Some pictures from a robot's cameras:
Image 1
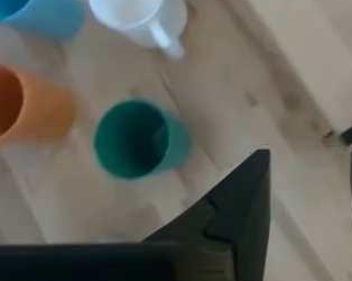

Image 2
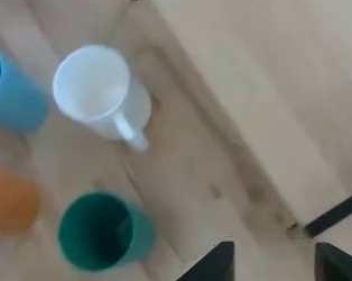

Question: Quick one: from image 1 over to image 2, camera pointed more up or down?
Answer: Up.

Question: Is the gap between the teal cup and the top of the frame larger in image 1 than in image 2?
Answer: No.

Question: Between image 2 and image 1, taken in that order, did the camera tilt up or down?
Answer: Down.

